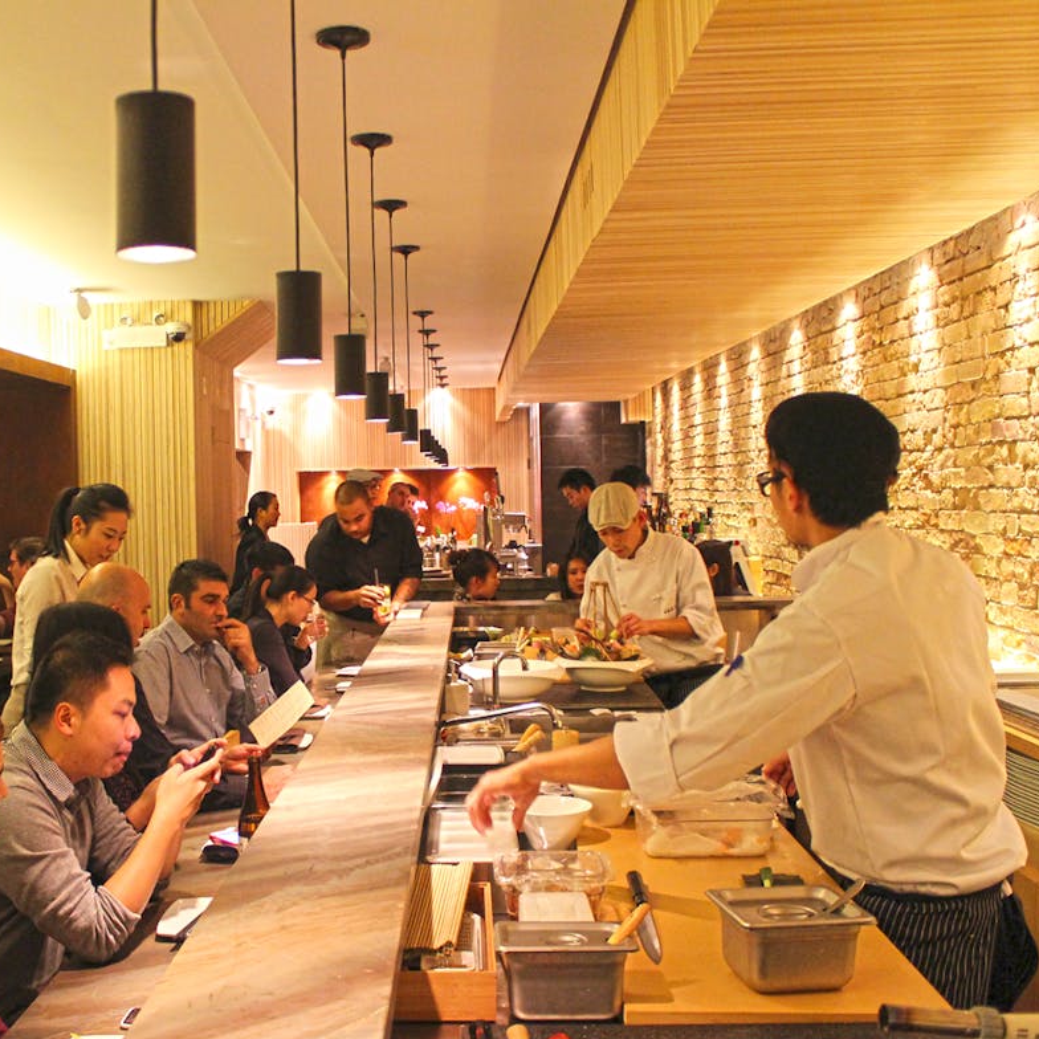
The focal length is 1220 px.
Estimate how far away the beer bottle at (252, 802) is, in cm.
296.5
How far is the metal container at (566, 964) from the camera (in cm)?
172.9
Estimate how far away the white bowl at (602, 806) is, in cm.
267.6
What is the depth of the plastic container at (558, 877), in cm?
211.1
